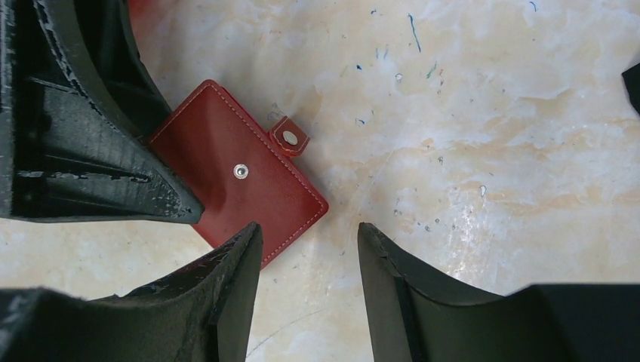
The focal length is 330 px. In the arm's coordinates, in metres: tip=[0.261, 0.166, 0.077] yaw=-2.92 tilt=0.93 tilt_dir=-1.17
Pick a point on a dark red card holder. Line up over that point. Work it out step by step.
Dark red card holder: pixel (229, 158)
Spot straight below the gripper: (335, 218)
Gap right in the image ≈ -0.062 m
Gap up in the image ≈ 0.038 m
Image right, in the arm's axes = (cos(yaw), sin(yaw)) = (cos(-2.92), sin(-2.92)) = (-0.976, -0.220)
Image up, in the arm's axes = (-sin(yaw), cos(yaw)) = (0.220, -0.976)
Move = gap right × image right + gap up × image up = -0.062 × (-0.976, -0.220) + 0.038 × (0.220, -0.976) = (0.069, -0.023) m
Target = tip + move = (0.261, 0.166) + (0.069, -0.023) = (0.330, 0.143) m
Length of the move = √(0.069² + (-0.023)²) = 0.073 m
Lined up to begin with (within 0.02 m)? 0.073 ≥ 0.02, so no
